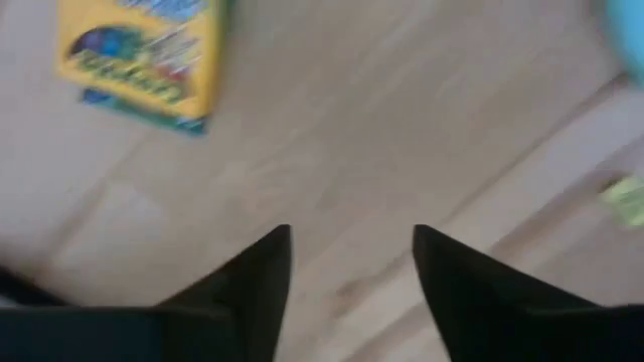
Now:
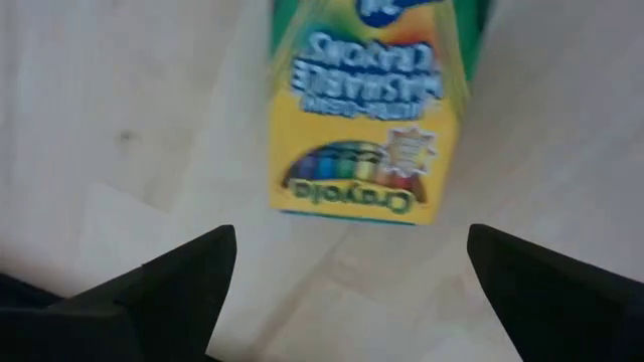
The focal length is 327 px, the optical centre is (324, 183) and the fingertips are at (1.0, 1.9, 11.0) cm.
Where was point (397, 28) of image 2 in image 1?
out of view
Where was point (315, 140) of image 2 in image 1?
[98, 19]
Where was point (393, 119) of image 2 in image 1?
[166, 16]
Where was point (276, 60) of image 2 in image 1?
out of view
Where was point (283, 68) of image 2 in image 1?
out of view
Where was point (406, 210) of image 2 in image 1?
[178, 101]
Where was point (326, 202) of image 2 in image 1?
[108, 80]
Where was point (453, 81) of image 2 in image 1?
out of view
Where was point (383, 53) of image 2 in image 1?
out of view
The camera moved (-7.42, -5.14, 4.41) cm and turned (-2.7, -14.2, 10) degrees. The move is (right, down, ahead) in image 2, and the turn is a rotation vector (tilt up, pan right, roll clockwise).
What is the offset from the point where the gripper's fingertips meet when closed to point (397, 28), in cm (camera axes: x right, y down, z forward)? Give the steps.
Same point in image 1: out of view, so can't triangulate
Depth ≈ 10.3 cm
Right of the camera = (x - centre x) · depth / focal length = (397 - 324) · 10.3 / 327 = 2.3 cm
Down from the camera = (y - centre y) · depth / focal length = (28 - 183) · 10.3 / 327 = -4.9 cm
Offset = (right, down, depth) - fingertips = (2.3, -4.9, 10.3) - (1.0, 1.9, 11.0) = (1.3, -6.8, -0.7) cm
If I closed now, would that point be between the fingertips? no
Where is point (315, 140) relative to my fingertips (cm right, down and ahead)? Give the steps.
Same point in image 1: (98, 19)
Lens distortion: small
Corrected for the turn = (98, 19) rotated by (2.7, 14.2, -10) degrees = (176, 53)
Disparity in x = 176 - 315 = -139 px
Pixels from centre = 176 - 324 = -148 px
Depth = (focal length · move right - pixels from centre · move ahead) / disparity = (327 · (-7.42) - (-148) · 4.41) / (-139) = (-2426.34 - (-652.68)) / (-139) = -1773.66 / (-139) = 12.8 cm
Right of the camera = (x - centre x) · depth / focal length = (315 - 324) · 12.8 / 327 = -0.4 cm
Down from the camera = (y - centre y) · depth / focal length = (140 - 183) · 12.8 / 327 = -1.7 cm
Offset = (right, down, depth) - fingertips = (-0.4, -1.7, 12.8) - (1.0, 1.9, 11.0) = (-1.4, -3.6, 1.8) cm
If I closed now, would that point be between the fingertips? no
